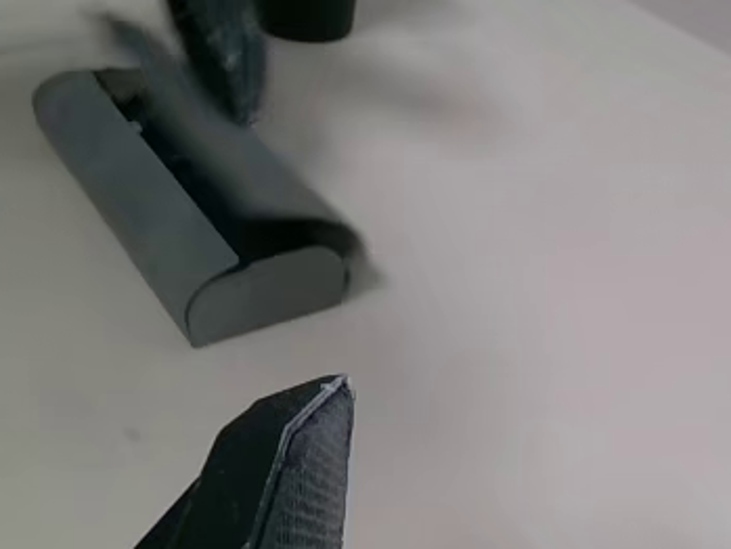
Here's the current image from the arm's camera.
**Question:** Which of the spot at pixel (156,547) and the spot at pixel (306,286) is at the front, depth-wise? Reply in plain English.
**Answer:** The spot at pixel (156,547) is the nearer one.

**Question:** whats closer to the camera the spot at pixel (357,248) or the spot at pixel (262,411)
Reply in plain English.
**Answer:** The spot at pixel (262,411).

**Question:** Depth reading at the spot at pixel (55,218), in centimeters? Reply in plain English.
**Answer:** About 33.2 centimetres.

**Question:** Range to the spot at pixel (156,95), in centimeters? Reply in plain English.
**Answer:** About 35.1 centimetres.

**Question:** How far does the camera sit from the spot at pixel (193,55), in centimeters? Reply in plain English.
**Answer:** 32.4 centimetres, roughly.

